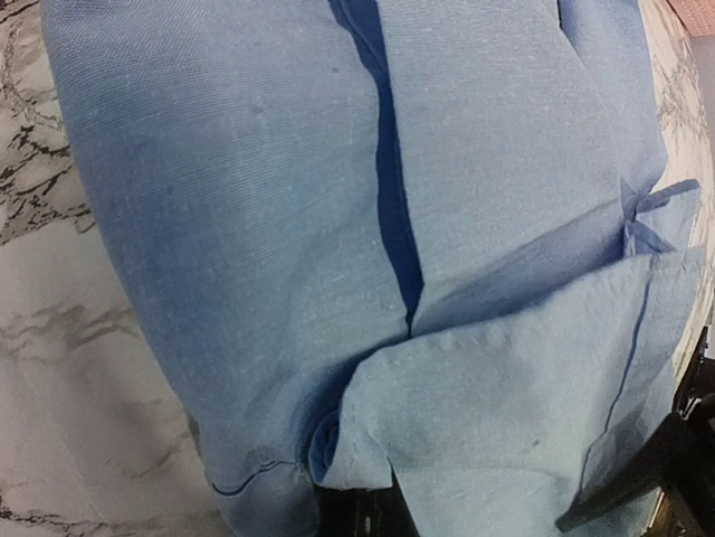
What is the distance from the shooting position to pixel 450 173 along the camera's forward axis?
9.3 cm

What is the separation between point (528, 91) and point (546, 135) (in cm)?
1.6

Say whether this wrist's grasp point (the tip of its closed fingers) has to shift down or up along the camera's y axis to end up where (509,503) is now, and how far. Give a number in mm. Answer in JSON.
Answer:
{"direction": "down", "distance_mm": 36}

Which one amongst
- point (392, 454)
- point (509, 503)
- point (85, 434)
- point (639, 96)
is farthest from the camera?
point (639, 96)

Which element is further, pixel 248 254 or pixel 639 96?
pixel 639 96

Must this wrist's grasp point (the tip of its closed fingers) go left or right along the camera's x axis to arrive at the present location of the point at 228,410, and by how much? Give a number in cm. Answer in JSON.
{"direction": "left", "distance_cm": 2.9}

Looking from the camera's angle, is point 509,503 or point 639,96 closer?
point 509,503

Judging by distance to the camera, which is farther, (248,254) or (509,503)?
(509,503)

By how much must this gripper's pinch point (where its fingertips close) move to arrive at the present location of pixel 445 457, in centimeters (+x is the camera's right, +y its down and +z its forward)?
(2.2, -0.1, 0.6)

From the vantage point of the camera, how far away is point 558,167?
4.60 inches

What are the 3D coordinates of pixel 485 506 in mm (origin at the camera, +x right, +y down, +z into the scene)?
(44, 83, 115)

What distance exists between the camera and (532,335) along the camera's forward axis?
0.353 ft

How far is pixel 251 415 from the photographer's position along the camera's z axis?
7.4cm

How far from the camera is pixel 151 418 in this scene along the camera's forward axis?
0.07 meters

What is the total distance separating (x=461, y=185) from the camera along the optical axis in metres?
0.10

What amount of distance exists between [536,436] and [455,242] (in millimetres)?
80

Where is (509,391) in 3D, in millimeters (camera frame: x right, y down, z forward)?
(45, 35, 106)

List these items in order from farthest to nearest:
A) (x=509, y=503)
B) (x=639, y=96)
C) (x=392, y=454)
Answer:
(x=639, y=96) → (x=509, y=503) → (x=392, y=454)

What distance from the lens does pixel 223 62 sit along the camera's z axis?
61mm

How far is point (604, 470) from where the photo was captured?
0.499 ft

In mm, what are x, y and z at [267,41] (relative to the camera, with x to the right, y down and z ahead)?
(-20, -48, 65)

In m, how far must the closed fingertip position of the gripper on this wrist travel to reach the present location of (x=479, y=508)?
0.05

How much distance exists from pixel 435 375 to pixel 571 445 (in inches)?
3.83

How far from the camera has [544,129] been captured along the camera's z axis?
0.11 meters

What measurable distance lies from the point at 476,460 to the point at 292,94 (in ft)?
0.37

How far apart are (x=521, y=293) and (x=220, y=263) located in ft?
0.29

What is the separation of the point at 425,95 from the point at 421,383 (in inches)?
2.84
